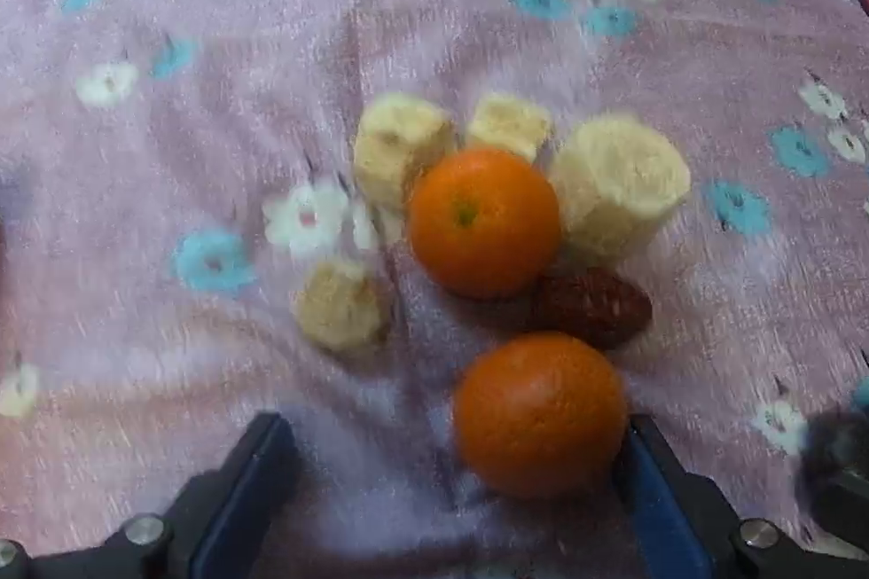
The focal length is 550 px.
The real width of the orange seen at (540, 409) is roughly 0.034 meters.
